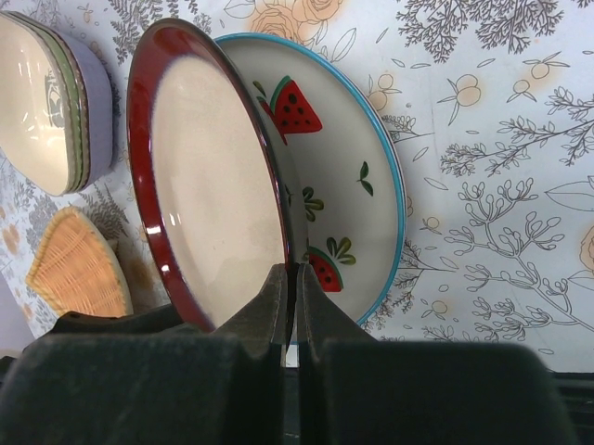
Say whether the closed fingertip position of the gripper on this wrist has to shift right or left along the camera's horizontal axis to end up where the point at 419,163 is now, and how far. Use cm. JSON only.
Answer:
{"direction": "right", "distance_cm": 7.0}

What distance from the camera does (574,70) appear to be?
0.16m

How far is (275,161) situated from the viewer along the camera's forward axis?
13.3cm

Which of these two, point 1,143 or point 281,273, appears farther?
point 1,143

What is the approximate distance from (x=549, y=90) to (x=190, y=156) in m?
0.19

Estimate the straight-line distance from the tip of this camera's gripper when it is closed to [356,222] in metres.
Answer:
0.08

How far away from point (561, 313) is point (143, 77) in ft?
0.87

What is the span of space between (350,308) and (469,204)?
0.309 ft

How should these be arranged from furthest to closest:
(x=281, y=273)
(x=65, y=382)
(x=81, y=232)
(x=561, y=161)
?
1. (x=81, y=232)
2. (x=561, y=161)
3. (x=281, y=273)
4. (x=65, y=382)

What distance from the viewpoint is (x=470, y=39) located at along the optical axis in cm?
17.2

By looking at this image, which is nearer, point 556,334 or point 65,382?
point 65,382

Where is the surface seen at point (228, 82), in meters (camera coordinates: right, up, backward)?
(-0.032, 0.068, -0.172)

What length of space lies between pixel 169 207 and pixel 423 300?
19.1 centimetres

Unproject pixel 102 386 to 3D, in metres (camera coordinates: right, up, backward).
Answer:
(-0.017, -0.014, -0.032)

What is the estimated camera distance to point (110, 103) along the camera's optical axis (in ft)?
1.04

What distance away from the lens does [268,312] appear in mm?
94

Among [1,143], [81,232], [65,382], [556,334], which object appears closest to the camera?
[65,382]

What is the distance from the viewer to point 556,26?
0.15 m

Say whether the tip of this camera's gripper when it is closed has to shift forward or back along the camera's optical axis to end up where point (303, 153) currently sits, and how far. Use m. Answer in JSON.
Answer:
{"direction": "forward", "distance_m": 0.071}

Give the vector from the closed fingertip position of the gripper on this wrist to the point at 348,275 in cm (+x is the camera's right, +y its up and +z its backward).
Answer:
(3.3, -1.2, -8.0)

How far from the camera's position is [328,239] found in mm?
231

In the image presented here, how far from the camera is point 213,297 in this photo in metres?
0.26

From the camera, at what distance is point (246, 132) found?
0.568 ft

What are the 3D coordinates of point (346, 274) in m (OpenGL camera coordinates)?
(0.031, -0.030, -0.230)

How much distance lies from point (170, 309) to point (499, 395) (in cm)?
29.9

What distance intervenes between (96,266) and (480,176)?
0.43m

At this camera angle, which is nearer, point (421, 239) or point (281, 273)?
point (281, 273)
